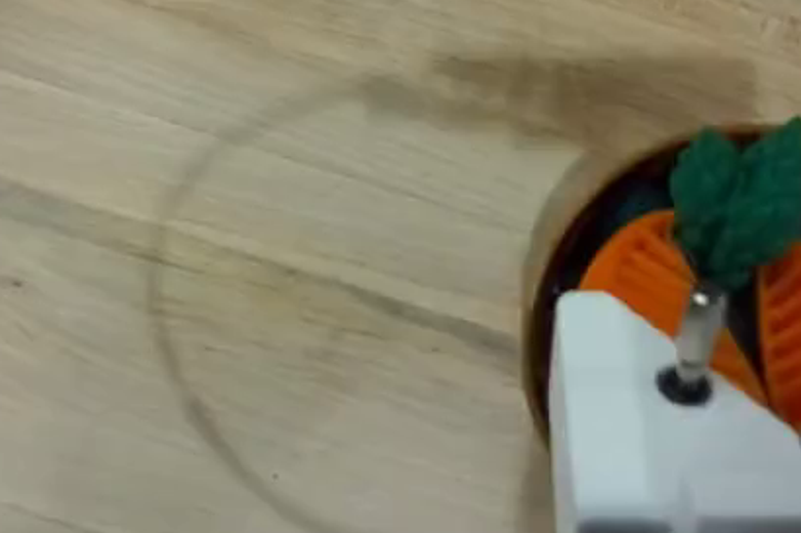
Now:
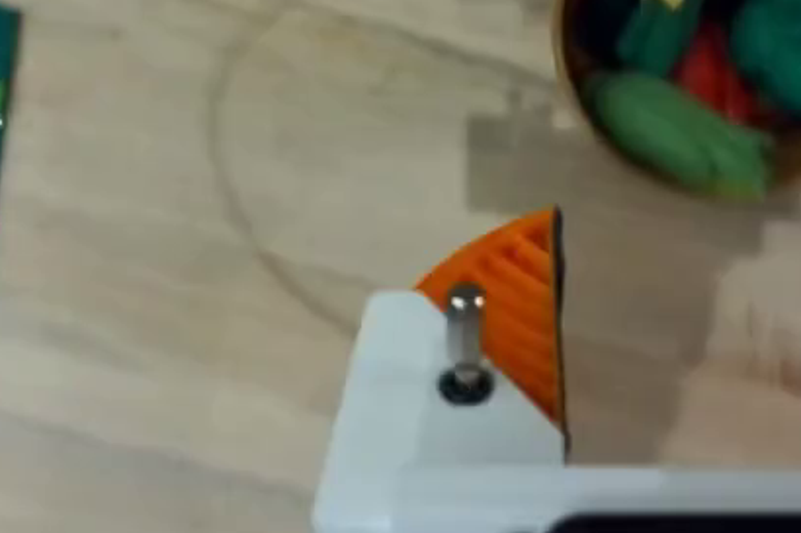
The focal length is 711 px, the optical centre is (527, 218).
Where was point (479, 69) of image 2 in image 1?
[438, 331]
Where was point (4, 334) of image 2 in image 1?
out of view
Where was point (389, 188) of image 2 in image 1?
[326, 468]
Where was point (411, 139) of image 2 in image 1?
[354, 411]
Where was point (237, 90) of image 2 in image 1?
[153, 349]
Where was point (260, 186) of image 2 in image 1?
[171, 462]
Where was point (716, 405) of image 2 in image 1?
out of view
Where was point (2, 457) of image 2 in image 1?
out of view
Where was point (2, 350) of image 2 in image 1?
out of view
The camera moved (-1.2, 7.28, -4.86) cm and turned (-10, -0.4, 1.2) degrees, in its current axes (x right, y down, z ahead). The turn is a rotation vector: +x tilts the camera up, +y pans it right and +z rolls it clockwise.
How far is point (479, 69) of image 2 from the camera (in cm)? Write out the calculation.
Same point in image 1: (438, 331)
Lens distortion: small
Corrected for the turn = (438, 331) rotated by (10, 0.4, -1.2) degrees = (445, 208)
Disparity in y = 208 - 69 = 139 px
Pixels from centre = 208 - 218 = -10 px
Depth = (focal length * move down - pixels from centre * move ahead) / disparity = (711 * 7.28 - (-10) * (-4.86)) / 139 = (5176.08 - 48.6) / 139 = 5127.48 / 139 = 36.9 cm
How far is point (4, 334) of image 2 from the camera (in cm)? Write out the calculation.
Same point in image 1: out of view, so can't triangulate
Estimated depth ~ 40.2 cm
